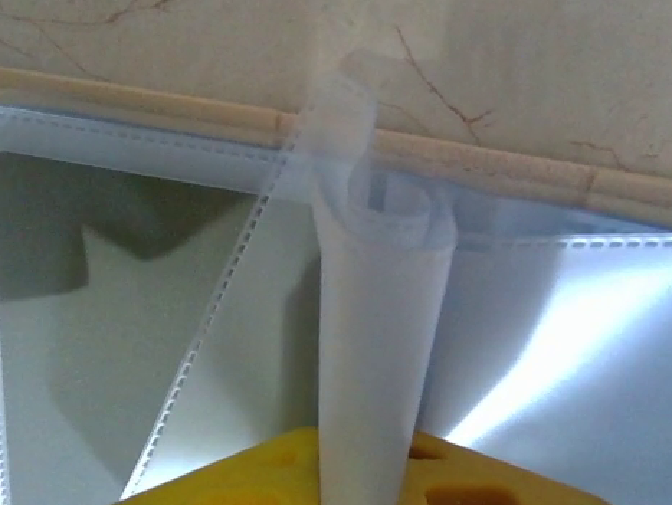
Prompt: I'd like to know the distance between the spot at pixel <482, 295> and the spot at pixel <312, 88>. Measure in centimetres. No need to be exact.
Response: Just about 4 centimetres.

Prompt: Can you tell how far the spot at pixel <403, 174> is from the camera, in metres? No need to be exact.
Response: It's 0.08 metres away.

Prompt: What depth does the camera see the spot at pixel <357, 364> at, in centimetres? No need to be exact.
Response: Looks like 7 centimetres.

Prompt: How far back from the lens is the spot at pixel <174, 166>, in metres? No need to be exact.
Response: 0.09 metres, roughly.

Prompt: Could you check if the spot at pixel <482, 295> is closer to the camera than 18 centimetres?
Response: yes

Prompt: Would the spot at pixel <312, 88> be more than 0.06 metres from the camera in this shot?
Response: yes

